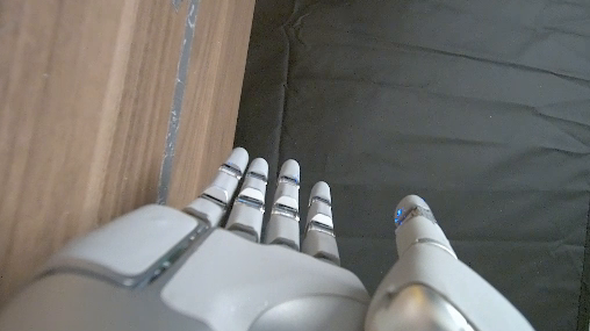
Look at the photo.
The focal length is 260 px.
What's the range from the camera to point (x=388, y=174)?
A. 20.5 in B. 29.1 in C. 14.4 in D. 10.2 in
A.
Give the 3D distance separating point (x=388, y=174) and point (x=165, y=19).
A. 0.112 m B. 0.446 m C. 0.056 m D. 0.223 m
B.
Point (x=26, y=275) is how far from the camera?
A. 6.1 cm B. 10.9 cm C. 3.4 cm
B.
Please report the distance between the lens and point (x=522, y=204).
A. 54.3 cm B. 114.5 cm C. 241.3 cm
A.
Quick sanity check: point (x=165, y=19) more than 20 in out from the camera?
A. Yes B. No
B.
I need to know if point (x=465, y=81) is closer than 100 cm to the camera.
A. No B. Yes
B.
